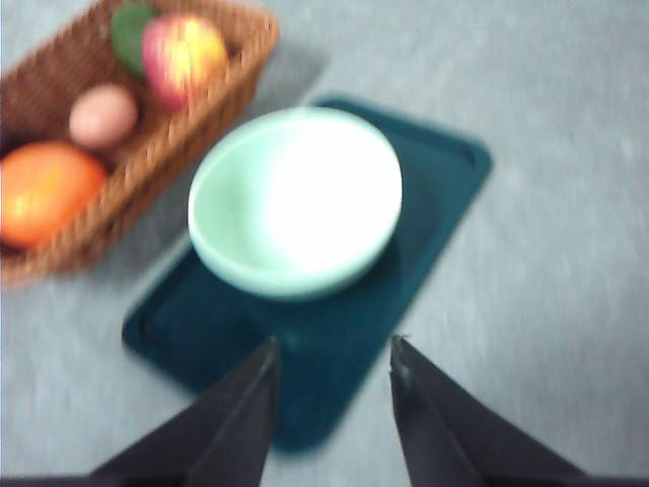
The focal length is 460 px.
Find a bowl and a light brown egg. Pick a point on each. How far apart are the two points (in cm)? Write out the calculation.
Bowl: at (296, 195), depth: about 33.5 cm
Light brown egg: at (104, 112), depth: about 37.6 cm
Difference in the image plane: about 17.5 cm
Depth difference = 37.6 - 33.5 = 4.1 cm
Distance = sqrt(difference in the image plane^2 + depth difference^2) = sqrt(17.5^2 + 4.1^2) = 18.0 cm
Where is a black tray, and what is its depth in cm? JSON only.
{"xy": [197, 325], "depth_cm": 31.2}
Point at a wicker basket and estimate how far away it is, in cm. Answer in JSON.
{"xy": [39, 91], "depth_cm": 40.4}
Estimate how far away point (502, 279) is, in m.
0.303
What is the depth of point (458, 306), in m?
0.298
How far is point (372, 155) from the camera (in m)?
0.301
